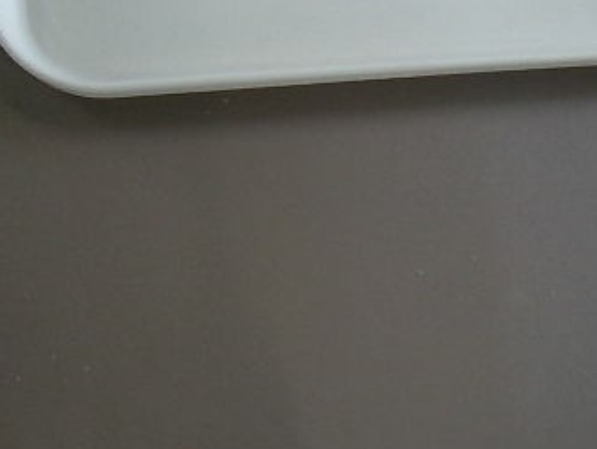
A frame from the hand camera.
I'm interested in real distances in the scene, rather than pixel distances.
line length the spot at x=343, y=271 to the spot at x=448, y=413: 5.7 centimeters
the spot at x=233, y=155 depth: 28.1 centimeters
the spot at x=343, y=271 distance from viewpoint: 27.3 centimeters
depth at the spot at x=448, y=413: 26.4 centimeters
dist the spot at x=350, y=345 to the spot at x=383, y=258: 3.1 centimeters
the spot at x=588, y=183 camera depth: 28.8 centimeters
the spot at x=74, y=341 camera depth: 26.2 centimeters
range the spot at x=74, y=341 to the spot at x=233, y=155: 7.7 centimeters
